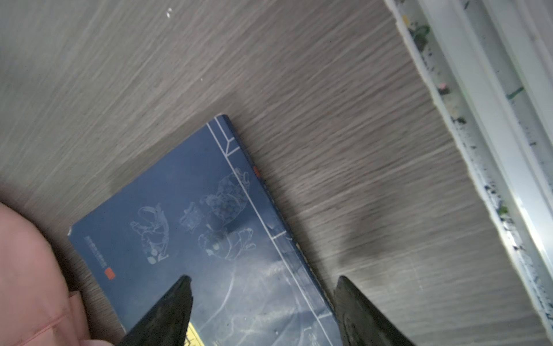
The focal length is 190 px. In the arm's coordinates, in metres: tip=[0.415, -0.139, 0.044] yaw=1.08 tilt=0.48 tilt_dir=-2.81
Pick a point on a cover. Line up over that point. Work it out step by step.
Cover: pixel (204, 239)
Where the gripper would land: (274, 265)
Error right in the image ≈ -0.041 m
Error up in the image ≈ 0.012 m
Image right, in the arm's axes = (cos(yaw), sin(yaw)) = (cos(1.08), sin(1.08)) = (0.471, 0.882)
Image up, in the arm's axes = (-sin(yaw), cos(yaw)) = (-0.882, 0.471)
Move = error right * image right + error up * image up = -0.041 * (0.471, 0.882) + 0.012 * (-0.882, 0.471) = (-0.030, -0.031) m
New position = tip + move = (0.415, -0.139) + (-0.030, -0.031) = (0.385, -0.170) m
Length of the move = sqrt((-0.030)^2 + (-0.031)^2) = 0.043 m
Lined up to begin with (within 0.02 m)? 0.043 >= 0.02, so no
